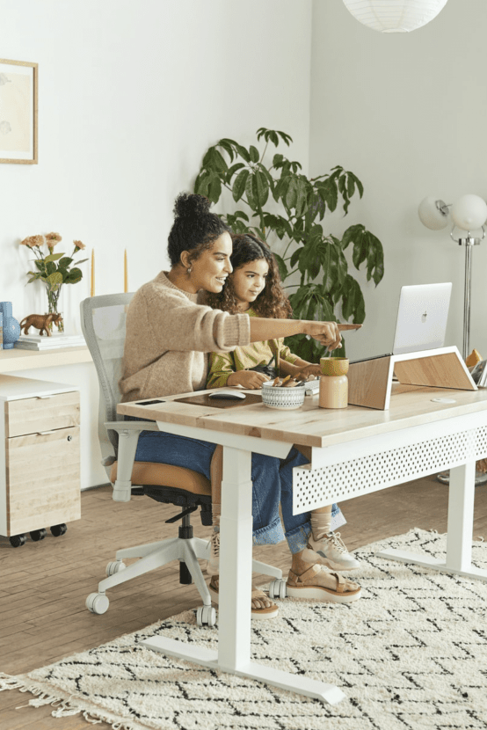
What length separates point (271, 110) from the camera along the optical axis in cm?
548

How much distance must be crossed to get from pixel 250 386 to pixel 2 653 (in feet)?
3.37

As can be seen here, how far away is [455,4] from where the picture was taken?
200 inches

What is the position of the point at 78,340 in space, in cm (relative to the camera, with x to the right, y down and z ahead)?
(-70, -10, 427)

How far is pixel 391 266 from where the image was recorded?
5.47 m

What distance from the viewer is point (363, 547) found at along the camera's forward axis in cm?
380

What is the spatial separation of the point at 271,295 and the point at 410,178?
2.18 m

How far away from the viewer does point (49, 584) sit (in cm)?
337

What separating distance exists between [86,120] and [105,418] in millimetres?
1936

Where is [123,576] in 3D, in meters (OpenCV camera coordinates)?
(-0.38, 0.66, 3.14)

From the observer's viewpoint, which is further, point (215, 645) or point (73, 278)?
point (73, 278)

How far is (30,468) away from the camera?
3.76 metres

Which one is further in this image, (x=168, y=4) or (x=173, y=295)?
(x=168, y=4)

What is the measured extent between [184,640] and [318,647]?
0.39 metres

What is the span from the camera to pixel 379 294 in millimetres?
5540

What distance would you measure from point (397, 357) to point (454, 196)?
2691 mm

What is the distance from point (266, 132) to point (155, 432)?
257 cm

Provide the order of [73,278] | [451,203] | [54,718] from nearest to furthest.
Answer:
[54,718], [73,278], [451,203]

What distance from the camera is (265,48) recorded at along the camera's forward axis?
539 centimetres

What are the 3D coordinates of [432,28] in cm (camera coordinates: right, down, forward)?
(96, -171, 518)

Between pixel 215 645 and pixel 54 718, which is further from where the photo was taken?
pixel 215 645

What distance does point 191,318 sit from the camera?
2.88 m

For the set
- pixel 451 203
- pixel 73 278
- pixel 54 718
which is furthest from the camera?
pixel 451 203
